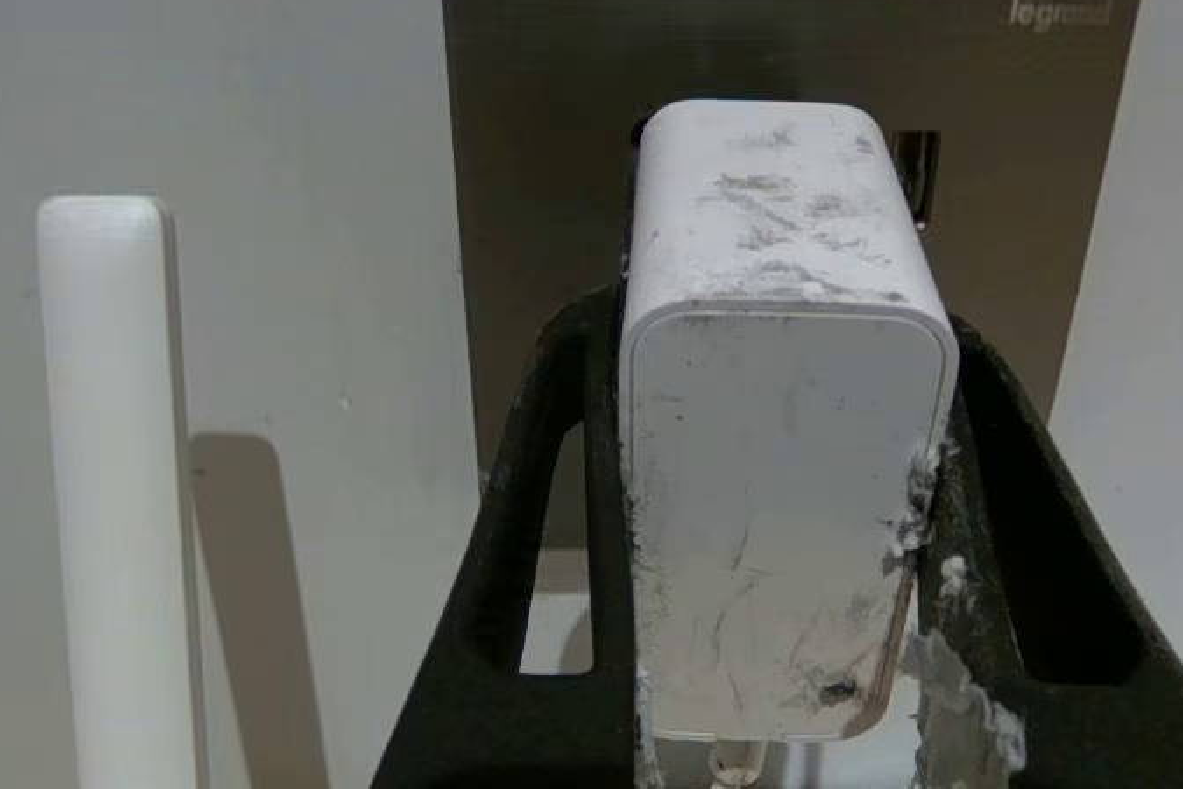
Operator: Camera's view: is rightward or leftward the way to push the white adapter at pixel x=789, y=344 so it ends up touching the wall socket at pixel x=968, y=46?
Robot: Rightward
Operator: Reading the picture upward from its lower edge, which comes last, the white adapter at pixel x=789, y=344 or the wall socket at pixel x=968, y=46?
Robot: The wall socket
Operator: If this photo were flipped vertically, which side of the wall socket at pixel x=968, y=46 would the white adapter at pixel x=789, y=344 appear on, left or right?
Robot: Left
